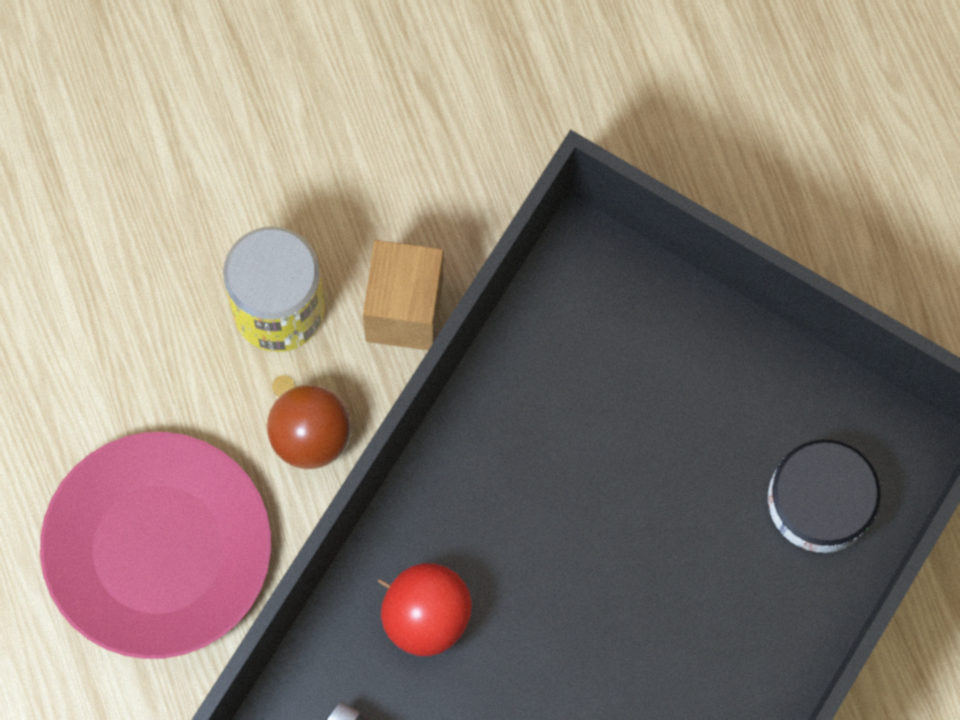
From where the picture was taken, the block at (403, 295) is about 2.27 meters away.
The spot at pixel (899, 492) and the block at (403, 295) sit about 0.42 meters from each other.
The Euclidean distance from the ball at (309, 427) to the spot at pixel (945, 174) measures 0.56 meters.
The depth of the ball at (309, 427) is 2.26 meters.
